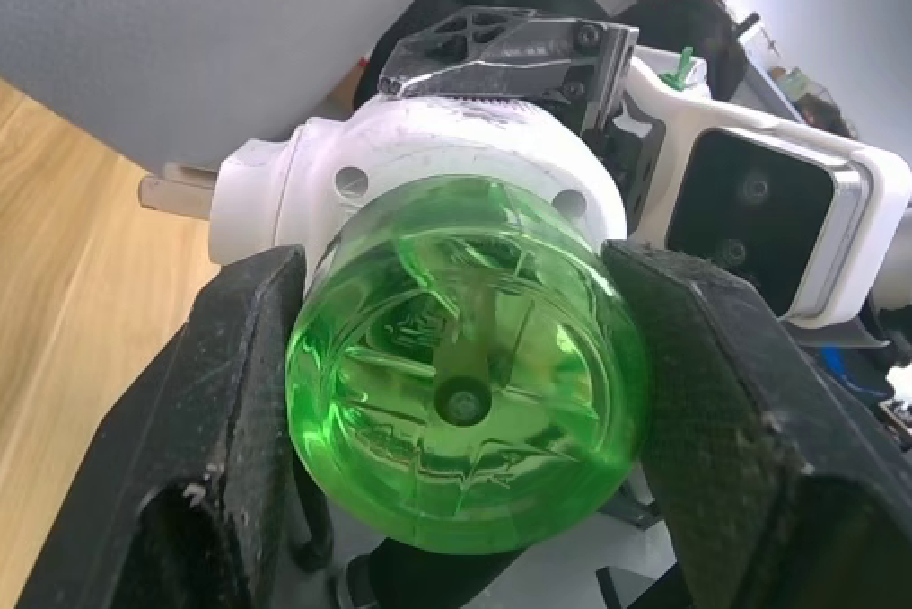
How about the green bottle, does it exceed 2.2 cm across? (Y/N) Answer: Y
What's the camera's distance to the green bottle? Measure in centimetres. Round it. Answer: About 8 cm
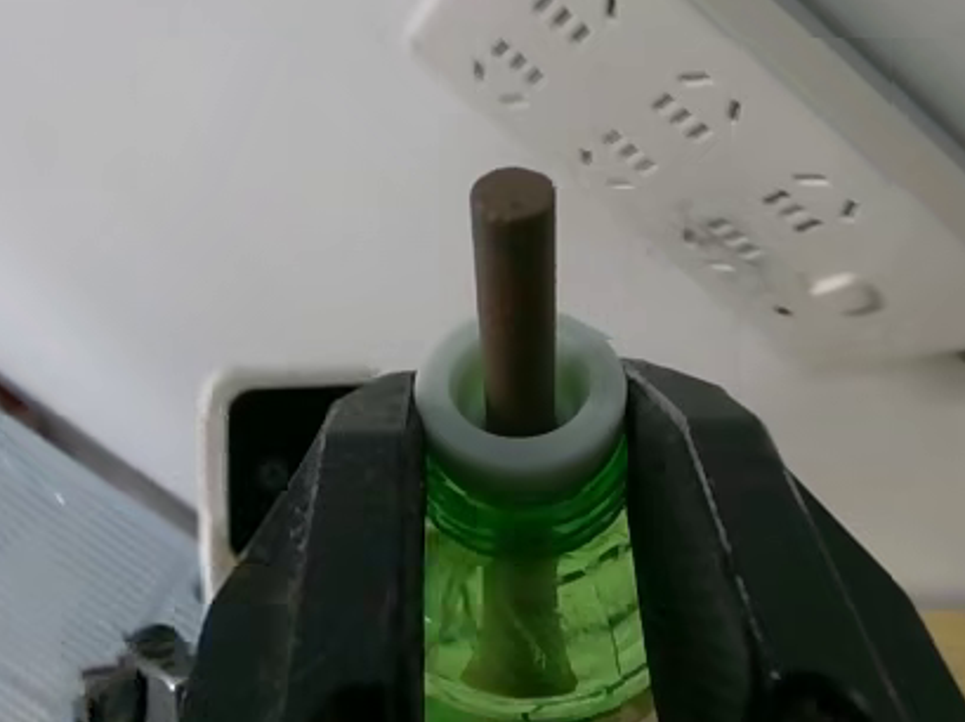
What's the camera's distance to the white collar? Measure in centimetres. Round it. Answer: About 8 cm
